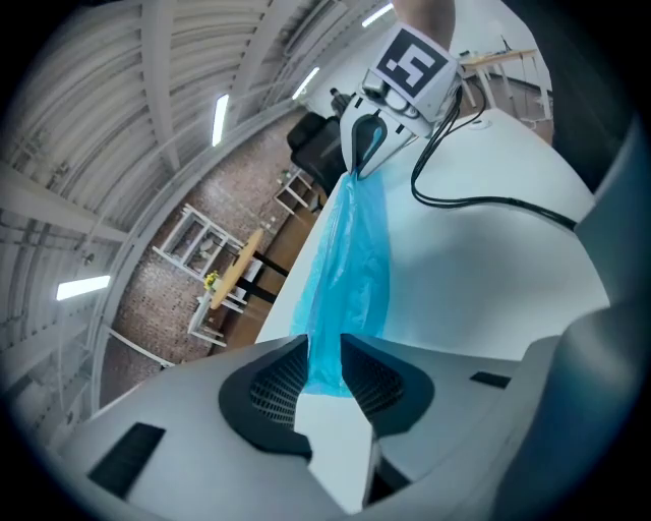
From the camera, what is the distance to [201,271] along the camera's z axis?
2.486m

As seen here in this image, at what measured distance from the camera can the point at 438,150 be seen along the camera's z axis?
0.260 m

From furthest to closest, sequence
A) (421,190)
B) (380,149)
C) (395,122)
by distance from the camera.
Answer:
(421,190)
(380,149)
(395,122)

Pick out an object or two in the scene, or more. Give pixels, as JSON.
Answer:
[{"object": "bag", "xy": [356, 265]}]

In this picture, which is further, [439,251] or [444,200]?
[444,200]

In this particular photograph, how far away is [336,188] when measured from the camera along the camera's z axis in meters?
0.565

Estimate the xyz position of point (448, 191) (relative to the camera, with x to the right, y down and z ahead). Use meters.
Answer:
(0.208, -0.107, 0.200)

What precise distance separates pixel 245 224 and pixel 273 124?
11.443 feet

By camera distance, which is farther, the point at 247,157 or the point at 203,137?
the point at 247,157

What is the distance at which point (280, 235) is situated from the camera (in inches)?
149.64

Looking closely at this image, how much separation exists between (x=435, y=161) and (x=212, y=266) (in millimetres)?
3817

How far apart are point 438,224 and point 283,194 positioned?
4.448 meters

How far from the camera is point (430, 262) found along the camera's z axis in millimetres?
172

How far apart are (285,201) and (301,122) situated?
10.970ft

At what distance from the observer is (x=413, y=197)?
9.88 inches

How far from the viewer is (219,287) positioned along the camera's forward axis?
1534 mm

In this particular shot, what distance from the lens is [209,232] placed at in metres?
2.905

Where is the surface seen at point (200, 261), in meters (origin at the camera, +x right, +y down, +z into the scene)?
(-2.578, 0.093, 2.772)
